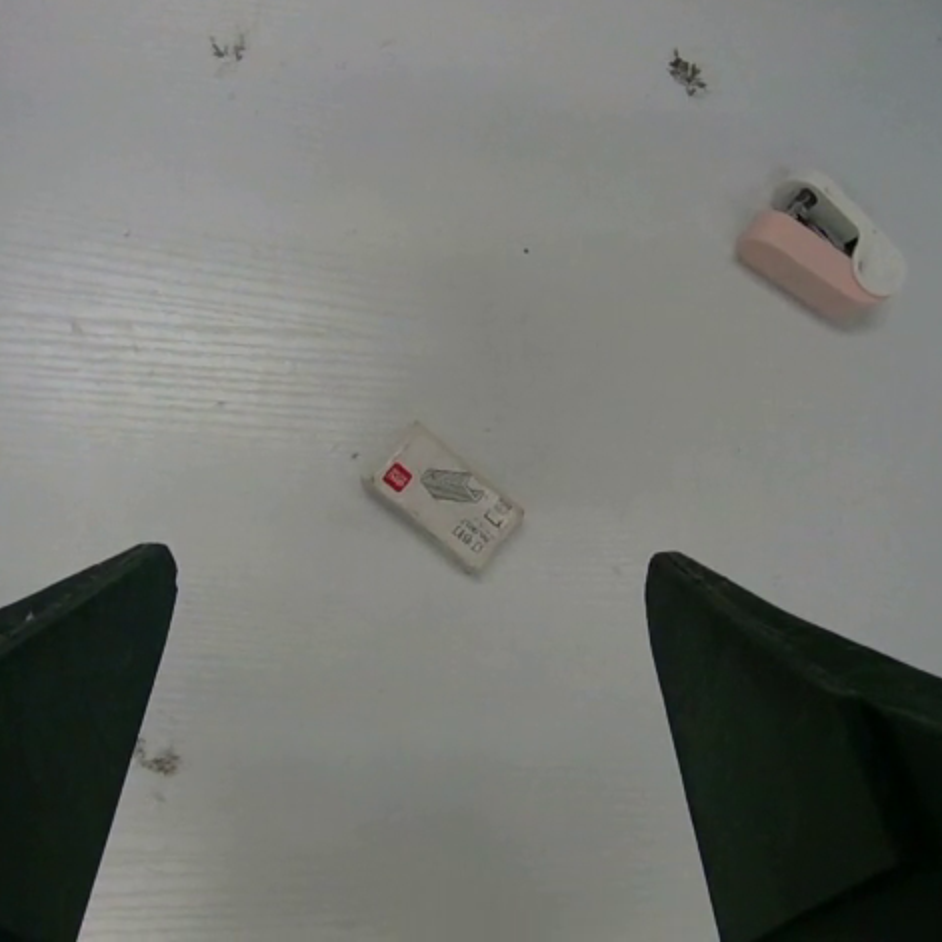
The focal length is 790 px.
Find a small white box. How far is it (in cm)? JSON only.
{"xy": [443, 497], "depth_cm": 28.9}
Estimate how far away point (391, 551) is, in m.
0.297
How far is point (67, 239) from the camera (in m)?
0.288
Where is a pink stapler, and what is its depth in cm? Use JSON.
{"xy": [823, 243], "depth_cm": 32.2}
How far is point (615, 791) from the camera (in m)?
0.303
